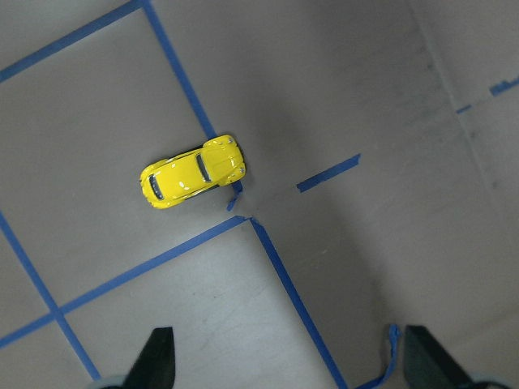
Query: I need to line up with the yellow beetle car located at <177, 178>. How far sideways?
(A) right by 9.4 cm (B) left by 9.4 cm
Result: B
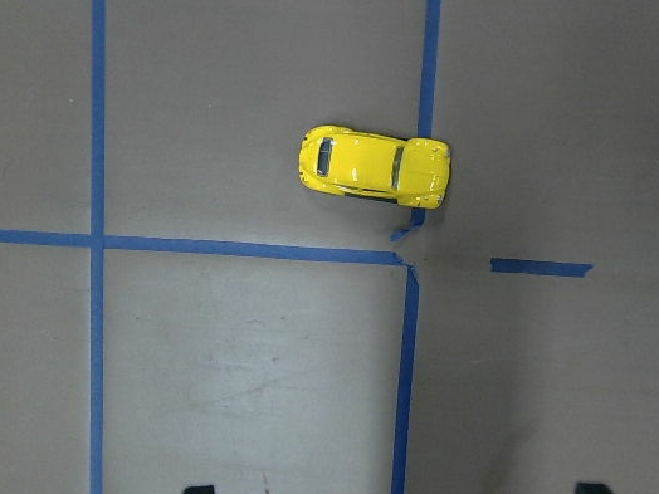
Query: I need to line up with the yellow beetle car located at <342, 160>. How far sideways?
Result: Left by 1.9 cm.
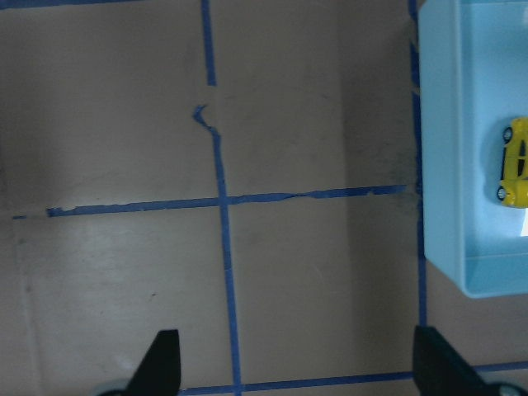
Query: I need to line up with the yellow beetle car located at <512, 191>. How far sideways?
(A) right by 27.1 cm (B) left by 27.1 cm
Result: A
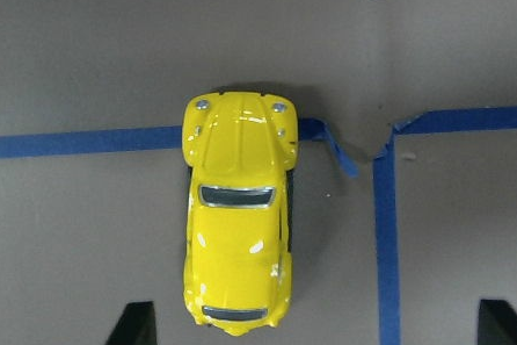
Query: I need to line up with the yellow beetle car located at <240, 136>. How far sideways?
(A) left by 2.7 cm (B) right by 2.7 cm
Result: A
